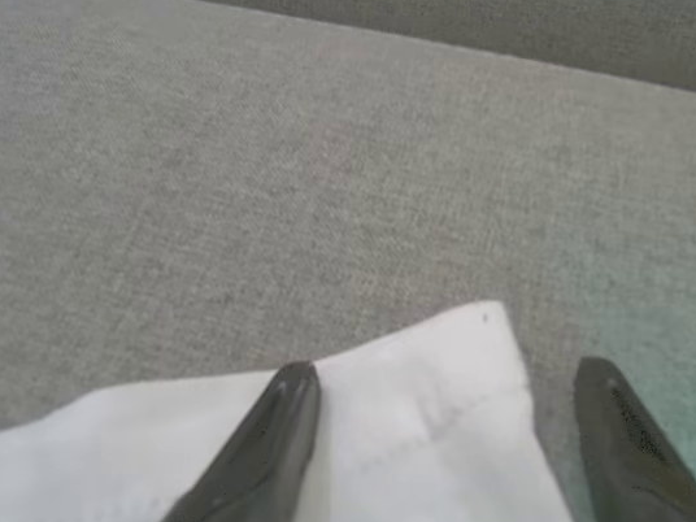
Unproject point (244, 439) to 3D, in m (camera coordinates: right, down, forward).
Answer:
(-0.014, 0.024, 0.087)

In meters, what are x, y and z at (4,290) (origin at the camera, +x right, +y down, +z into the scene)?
(-0.055, 0.005, 0.111)

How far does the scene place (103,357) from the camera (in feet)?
0.337

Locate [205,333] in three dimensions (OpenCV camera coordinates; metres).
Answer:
(-0.022, 0.012, 0.104)

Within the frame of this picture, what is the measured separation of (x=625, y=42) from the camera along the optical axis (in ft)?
0.766

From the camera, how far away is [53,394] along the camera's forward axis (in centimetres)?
10.0

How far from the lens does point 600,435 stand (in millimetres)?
82

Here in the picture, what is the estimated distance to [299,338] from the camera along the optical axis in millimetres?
102

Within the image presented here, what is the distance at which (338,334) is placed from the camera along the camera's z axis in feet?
0.333

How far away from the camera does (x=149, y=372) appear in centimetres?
10.0

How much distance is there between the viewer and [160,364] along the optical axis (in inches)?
3.98

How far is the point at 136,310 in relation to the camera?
0.351 feet
